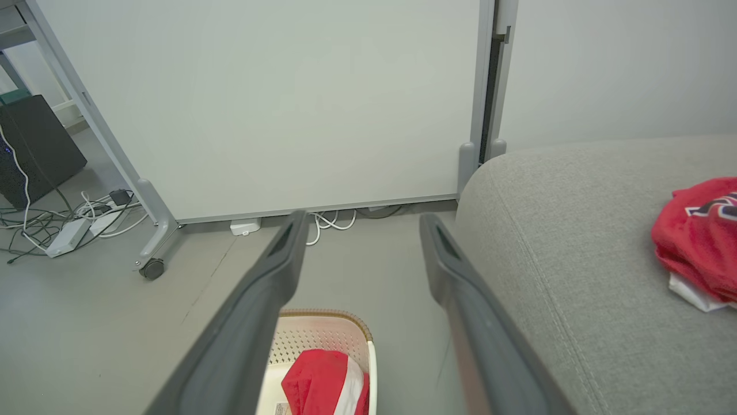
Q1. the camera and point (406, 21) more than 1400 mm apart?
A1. No.

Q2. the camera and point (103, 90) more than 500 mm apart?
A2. Yes.

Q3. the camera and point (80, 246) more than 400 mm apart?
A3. Yes.

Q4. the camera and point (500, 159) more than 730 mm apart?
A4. No.

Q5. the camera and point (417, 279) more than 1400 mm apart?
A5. No.

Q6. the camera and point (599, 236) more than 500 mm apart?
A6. No.

